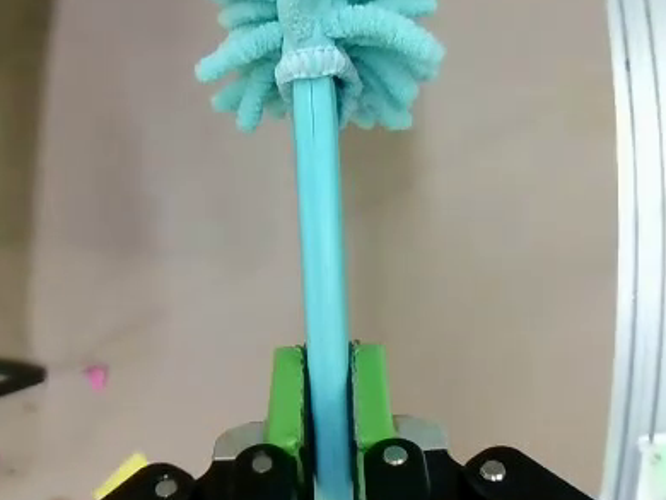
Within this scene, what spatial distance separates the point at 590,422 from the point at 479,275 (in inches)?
5.10

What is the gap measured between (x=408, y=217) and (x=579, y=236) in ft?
0.380

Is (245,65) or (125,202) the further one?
(125,202)

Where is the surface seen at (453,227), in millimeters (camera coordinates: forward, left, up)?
(395, -78, 14)

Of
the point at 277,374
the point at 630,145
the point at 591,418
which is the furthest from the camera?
the point at 630,145

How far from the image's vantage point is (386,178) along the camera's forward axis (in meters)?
0.398

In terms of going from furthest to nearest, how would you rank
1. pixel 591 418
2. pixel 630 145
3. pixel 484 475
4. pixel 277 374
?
pixel 630 145 > pixel 591 418 > pixel 277 374 > pixel 484 475

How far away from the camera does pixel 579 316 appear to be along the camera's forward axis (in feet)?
1.276

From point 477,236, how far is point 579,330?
0.310 feet

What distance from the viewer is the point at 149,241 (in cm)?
40.5

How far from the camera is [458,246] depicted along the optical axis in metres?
0.394

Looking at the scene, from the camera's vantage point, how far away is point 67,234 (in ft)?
1.340

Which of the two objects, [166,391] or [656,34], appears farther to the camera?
[656,34]

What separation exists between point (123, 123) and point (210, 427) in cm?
21.7

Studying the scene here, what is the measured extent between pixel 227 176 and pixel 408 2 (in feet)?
0.926

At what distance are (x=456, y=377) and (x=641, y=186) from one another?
0.286 m

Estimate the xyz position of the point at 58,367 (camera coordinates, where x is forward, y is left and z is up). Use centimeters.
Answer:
(40.7, 19.3, -8.6)

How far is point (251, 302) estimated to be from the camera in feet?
1.314

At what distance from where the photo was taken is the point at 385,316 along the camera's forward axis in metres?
0.396

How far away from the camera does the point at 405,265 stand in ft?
1.299

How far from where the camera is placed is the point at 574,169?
39.1 centimetres

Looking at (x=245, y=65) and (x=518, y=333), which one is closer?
(x=245, y=65)

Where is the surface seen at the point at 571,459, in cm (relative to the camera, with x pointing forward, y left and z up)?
(38.8, -16.3, -14.4)
